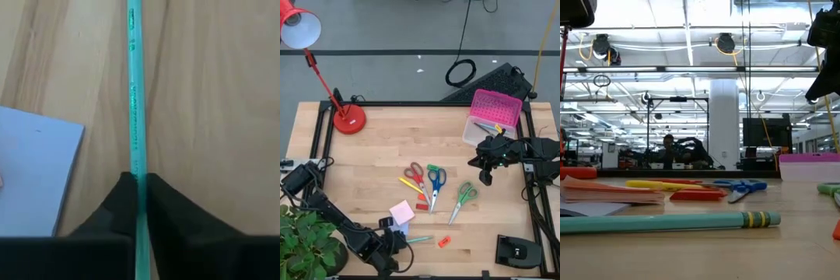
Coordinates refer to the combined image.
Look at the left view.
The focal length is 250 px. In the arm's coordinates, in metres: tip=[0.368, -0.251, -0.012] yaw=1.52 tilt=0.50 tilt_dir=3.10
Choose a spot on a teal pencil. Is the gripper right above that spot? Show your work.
Teal pencil: pixel (134, 117)
Where the gripper would land: (141, 186)
Error right in the picture ≈ -0.003 m
Error up in the picture ≈ 0.030 m
Picture right, in the arm's axes = (cos(yaw), sin(yaw)) = (cos(1.52), sin(1.52)) = (0.051, 0.999)
Picture up, in the arm's axes = (-sin(yaw), cos(yaw)) = (-0.999, 0.051)
Move = error right × picture right + error up × picture up = -0.003 × (0.051, 0.999) + 0.030 × (-0.999, 0.051) = (-0.030, -0.001) m
Target = tip + move = (0.368, -0.251) + (-0.030, -0.001) = (0.338, -0.252) m
Length of the move = √((-0.030)² + (-0.001)²) = 0.030 m
Lined up (within 0.02 m)? 0.030 ≥ 0.02, so no
